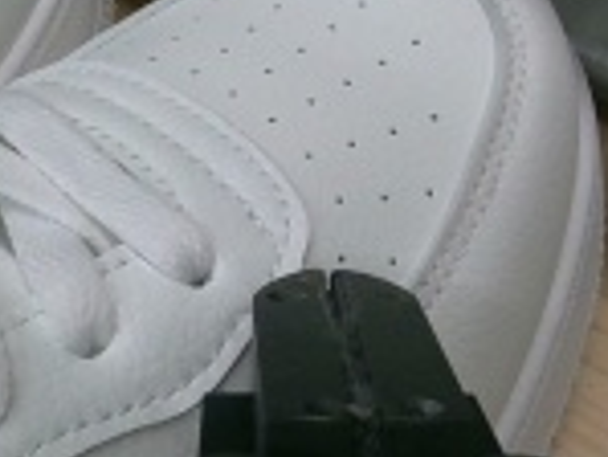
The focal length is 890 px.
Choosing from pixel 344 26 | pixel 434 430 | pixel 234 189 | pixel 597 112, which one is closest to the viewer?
pixel 434 430

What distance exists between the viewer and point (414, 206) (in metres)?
0.13

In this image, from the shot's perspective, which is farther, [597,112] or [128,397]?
[597,112]

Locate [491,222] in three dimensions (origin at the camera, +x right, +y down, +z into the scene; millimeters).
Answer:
(27, -1, 129)

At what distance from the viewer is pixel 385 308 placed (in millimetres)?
98

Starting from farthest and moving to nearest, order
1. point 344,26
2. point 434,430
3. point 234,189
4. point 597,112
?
point 597,112 → point 344,26 → point 234,189 → point 434,430

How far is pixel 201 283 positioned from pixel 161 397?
0.75 inches

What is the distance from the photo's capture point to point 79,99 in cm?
14.2

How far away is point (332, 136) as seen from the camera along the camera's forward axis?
0.14m

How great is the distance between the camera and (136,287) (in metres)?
0.11

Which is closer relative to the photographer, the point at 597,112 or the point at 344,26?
the point at 344,26

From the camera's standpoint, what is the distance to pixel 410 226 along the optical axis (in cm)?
12.5

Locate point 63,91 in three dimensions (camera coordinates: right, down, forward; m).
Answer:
(-0.040, -0.022, 0.146)

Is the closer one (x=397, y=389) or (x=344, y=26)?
(x=397, y=389)

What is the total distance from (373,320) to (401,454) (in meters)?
0.02

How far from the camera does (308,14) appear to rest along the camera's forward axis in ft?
0.54

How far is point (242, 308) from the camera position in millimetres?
109

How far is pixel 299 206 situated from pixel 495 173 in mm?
31

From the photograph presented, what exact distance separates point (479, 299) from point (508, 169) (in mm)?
24

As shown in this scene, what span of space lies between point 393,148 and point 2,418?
7.2cm

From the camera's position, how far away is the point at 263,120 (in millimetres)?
141

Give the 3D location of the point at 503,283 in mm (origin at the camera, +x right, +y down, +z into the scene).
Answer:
(28, 8, 125)
